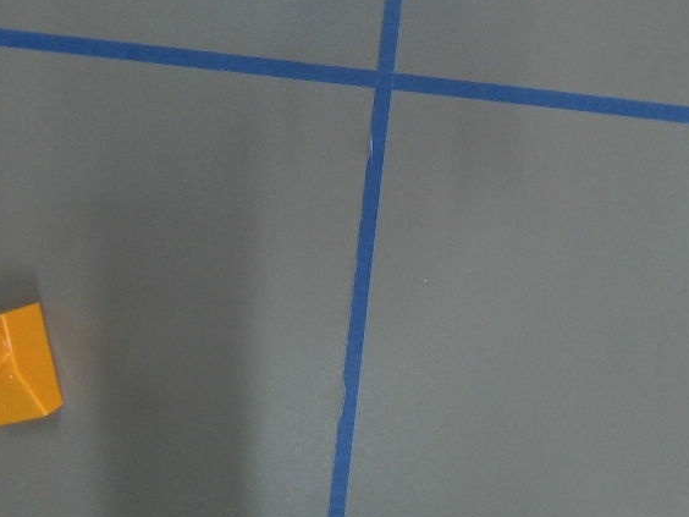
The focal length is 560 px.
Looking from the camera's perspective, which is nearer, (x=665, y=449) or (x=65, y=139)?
(x=65, y=139)

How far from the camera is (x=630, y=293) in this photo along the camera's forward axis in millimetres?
351

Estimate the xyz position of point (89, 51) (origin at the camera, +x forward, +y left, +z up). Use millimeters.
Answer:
(327, 149, 121)

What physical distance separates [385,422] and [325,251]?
112mm

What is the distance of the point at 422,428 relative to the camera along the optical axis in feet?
1.157

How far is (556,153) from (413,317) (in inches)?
5.21

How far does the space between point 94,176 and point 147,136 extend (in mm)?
39

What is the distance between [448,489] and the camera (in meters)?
0.357

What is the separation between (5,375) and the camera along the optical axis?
0.307 metres

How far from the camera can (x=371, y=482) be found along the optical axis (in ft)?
1.162

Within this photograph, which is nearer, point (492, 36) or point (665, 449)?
point (492, 36)

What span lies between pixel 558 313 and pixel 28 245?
1.060 ft

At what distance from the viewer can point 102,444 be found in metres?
0.346

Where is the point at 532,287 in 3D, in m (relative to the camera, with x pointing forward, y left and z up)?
(0.348, -0.116, -0.018)

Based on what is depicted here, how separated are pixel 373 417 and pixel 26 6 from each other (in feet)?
1.044

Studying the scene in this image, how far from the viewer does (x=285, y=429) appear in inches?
13.77

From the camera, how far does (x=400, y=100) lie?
1.102ft

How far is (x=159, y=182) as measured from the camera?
0.335 metres

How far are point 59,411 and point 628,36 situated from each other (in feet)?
1.353

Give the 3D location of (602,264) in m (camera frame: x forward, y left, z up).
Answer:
(0.349, -0.160, -0.004)
